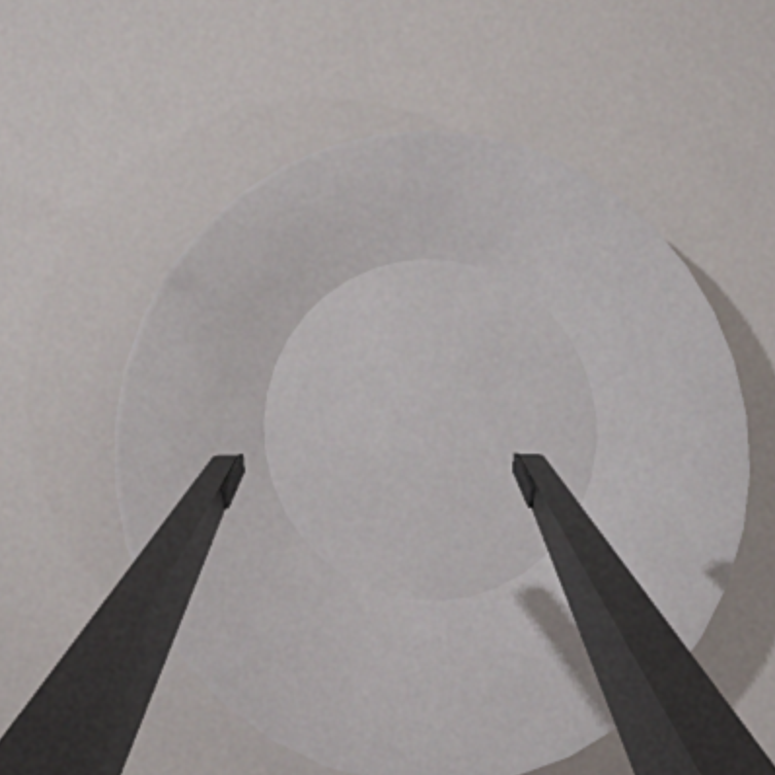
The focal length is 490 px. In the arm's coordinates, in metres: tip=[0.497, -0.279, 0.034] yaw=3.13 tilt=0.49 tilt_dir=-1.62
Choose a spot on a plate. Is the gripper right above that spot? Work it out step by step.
Plate: pixel (405, 435)
Going straight down, the gripper lands at: (376, 445)
Offset right in the picture ≈ 0.013 m
Offset up in the picture ≈ 0.004 m
Picture right, in the arm's axes = (cos(yaw), sin(yaw)) = (cos(3.13), sin(3.13)) = (-1.000, 0.012)
Picture up, in the arm's axes = (-sin(yaw), cos(yaw)) = (-0.012, -1.000)
Move = offset right × picture right + offset up × picture up = 0.013 × (-1.000, 0.012) + 0.004 × (-0.012, -1.000) = (-0.013, -0.004) m
Target = tip + move = (0.497, -0.279) + (-0.013, -0.004) = (0.484, -0.283) m
Distance to move = √((-0.013)² + (-0.004)²) = 0.014 m
Lined up (within 0.02 m)? 0.014 < 0.02, so yes
